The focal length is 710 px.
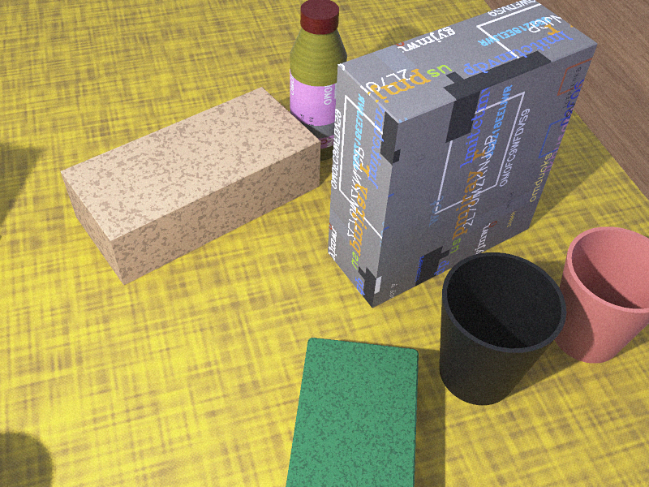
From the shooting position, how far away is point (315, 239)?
581 mm

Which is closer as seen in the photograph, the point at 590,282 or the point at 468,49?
the point at 468,49

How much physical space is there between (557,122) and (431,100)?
0.433 ft

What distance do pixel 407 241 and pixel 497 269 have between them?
2.56 inches

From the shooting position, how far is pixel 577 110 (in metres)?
1.882

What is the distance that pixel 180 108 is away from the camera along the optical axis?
0.683 metres

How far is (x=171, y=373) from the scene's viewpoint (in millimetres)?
497

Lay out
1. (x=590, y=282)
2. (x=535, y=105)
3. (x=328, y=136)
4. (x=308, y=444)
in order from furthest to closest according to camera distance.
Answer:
(x=328, y=136)
(x=590, y=282)
(x=535, y=105)
(x=308, y=444)

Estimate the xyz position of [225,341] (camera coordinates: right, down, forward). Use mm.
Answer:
(-72, 71, 516)

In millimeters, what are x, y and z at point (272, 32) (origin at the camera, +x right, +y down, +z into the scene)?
(-56, -227, 769)

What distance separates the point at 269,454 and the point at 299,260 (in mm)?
162

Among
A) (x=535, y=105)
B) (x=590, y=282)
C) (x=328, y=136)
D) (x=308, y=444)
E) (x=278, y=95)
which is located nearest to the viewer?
(x=308, y=444)

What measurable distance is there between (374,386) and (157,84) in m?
0.405

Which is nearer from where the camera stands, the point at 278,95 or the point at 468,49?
the point at 468,49

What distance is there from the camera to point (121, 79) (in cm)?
70.8

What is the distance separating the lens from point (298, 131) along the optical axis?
0.586m

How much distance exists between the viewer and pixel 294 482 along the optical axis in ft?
1.343

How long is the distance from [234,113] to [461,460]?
328 mm

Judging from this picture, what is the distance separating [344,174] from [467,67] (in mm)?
109

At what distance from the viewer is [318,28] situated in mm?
547

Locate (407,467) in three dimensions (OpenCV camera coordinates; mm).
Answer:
(49, 131, 417)

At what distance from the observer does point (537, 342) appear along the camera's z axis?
1.524 ft
